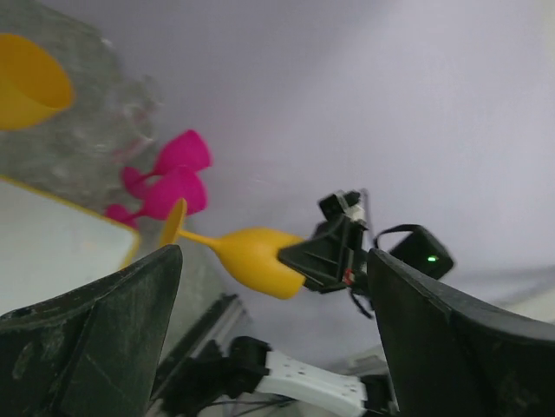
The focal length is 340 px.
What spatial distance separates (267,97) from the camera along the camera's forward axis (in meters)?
0.787

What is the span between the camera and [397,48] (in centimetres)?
70.8

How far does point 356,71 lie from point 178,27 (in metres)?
0.436

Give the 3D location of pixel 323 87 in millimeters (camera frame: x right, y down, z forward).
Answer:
(104, -275, 756)

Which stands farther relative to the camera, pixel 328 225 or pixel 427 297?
pixel 328 225

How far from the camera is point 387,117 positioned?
0.739 m

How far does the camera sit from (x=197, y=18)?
78.8cm

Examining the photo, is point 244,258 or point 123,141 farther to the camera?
point 123,141

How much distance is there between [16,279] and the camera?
0.327 metres

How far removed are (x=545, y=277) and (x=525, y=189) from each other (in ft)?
0.668

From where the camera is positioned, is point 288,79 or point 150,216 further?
point 288,79

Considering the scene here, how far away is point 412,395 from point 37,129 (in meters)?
0.626

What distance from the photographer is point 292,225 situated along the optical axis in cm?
83.4

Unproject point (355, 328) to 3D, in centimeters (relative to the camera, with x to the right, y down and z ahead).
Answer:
(20.1, 29.8, 85.6)

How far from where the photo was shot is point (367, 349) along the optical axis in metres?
0.859

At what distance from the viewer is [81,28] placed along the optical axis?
0.737 meters

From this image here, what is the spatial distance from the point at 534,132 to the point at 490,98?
113mm
